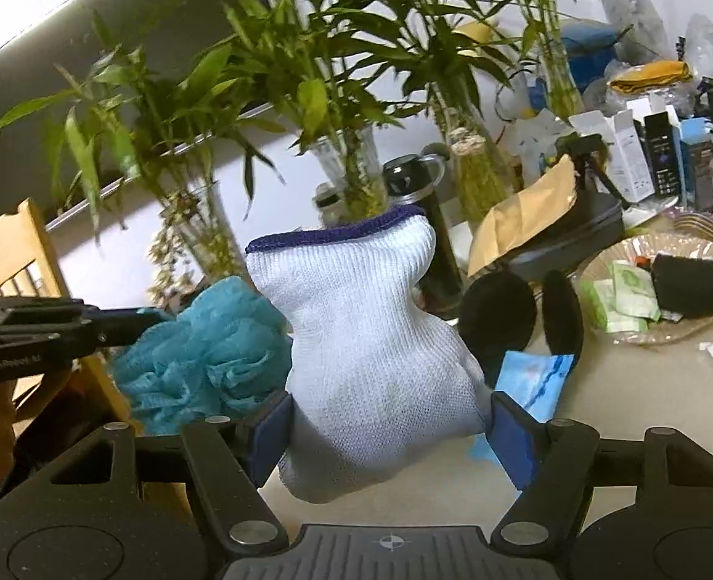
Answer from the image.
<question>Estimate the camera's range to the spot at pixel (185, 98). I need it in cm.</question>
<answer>Its depth is about 56.8 cm.</answer>
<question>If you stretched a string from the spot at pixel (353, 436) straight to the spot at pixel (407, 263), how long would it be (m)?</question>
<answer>Looks like 0.049 m.</answer>
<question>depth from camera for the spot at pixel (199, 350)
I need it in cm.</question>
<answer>Its depth is about 25.0 cm.</answer>
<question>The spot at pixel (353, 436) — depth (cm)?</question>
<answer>It's 11.9 cm away.</answer>
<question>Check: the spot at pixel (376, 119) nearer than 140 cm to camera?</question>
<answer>yes</answer>
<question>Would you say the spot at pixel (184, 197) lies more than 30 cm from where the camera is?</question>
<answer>yes</answer>
